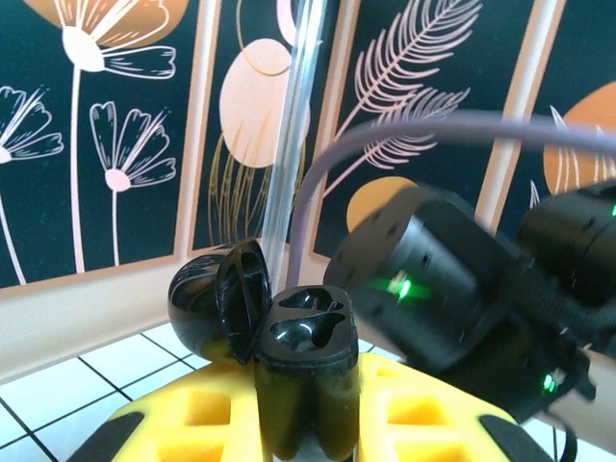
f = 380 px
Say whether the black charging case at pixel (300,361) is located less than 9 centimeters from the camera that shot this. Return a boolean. True
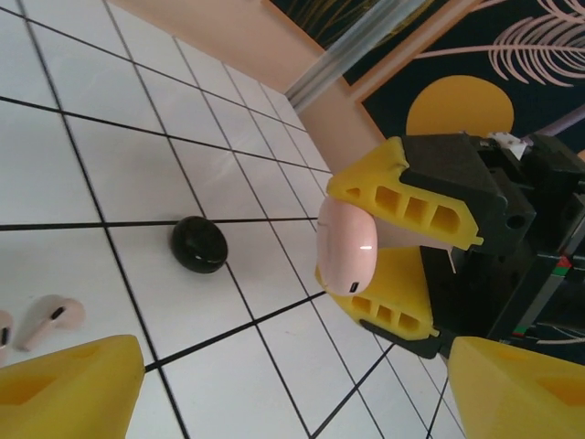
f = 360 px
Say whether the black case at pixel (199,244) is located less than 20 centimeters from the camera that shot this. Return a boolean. False
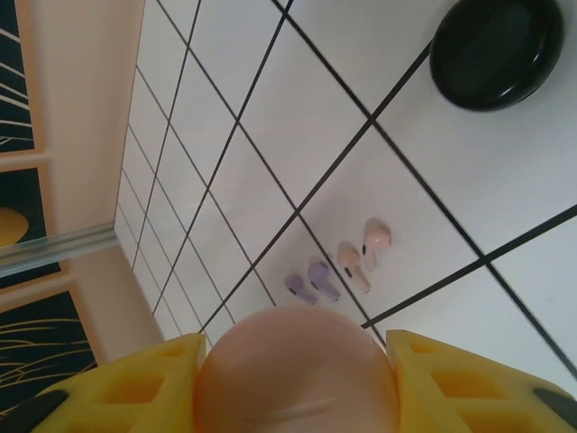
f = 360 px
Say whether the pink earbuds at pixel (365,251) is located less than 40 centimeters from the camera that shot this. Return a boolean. True
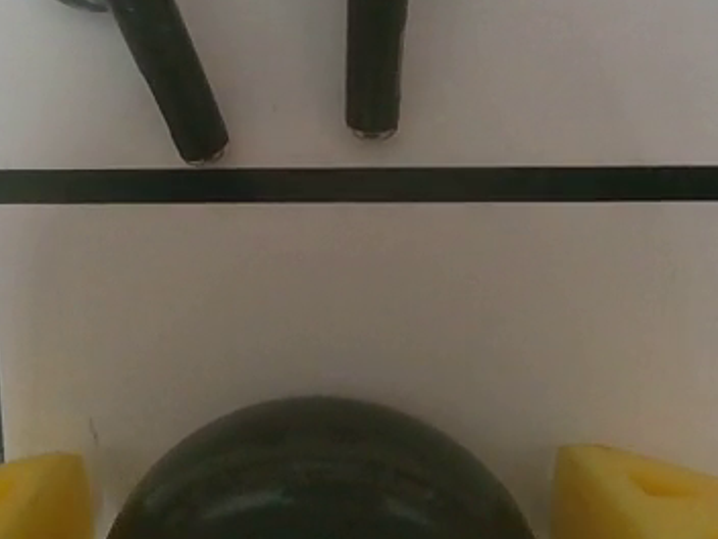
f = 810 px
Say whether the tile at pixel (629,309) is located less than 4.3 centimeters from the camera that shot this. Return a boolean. False
